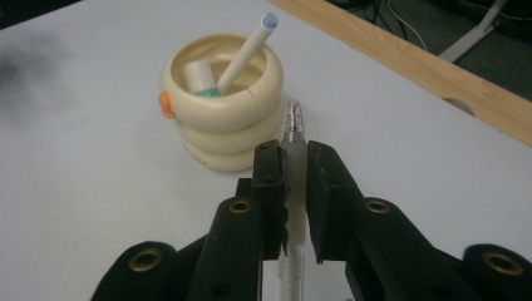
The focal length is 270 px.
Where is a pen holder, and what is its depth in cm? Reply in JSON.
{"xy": [226, 123], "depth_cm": 20.7}
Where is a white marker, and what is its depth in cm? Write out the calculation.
Location: (254, 44)
Endpoints: (218, 92), (274, 16)
Apparent size = sqrt((274 - 218)^2 + (92 - 16)^2) = 94 px
True size ≈ 8.4 cm
Distance = focal length * true size / apparent size = 270 * 8.4 / 94 = 24.1 cm
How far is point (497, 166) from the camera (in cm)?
27.2
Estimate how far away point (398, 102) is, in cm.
32.1
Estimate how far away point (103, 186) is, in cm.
27.0
